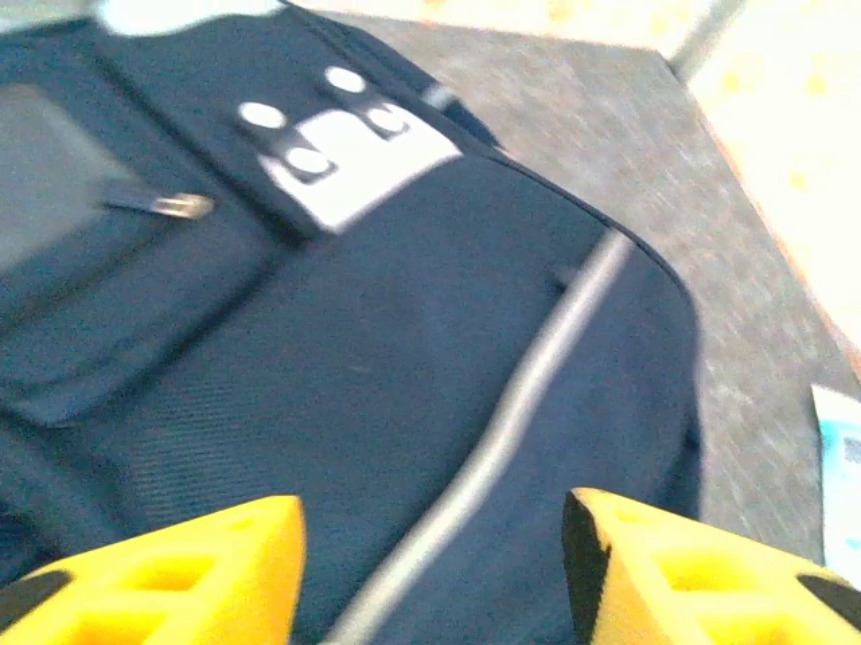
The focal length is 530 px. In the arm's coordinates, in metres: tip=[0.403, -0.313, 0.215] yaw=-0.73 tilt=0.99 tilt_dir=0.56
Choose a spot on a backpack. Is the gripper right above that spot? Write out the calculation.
Backpack: pixel (288, 278)
Going straight down, the gripper lands at: (319, 557)
Error right in the picture: about -0.022 m
Error up in the picture: about 0.108 m
Picture right, in the arm's axes = (cos(yaw), sin(yaw)) = (cos(-0.73), sin(-0.73)) = (0.745, -0.667)
Picture up, in the arm's axes = (-sin(yaw), cos(yaw)) = (0.667, 0.745)
Move = error right * picture right + error up * picture up = -0.022 * (0.745, -0.667) + 0.108 * (0.667, 0.745) = (0.056, 0.095) m
Target = tip + move = (0.403, -0.313) + (0.056, 0.095) = (0.459, -0.218) m
Length of the move = sqrt(0.056^2 + 0.095^2) = 0.110 m
Lined up (within 0.02 m)? 0.110 >= 0.02, so no
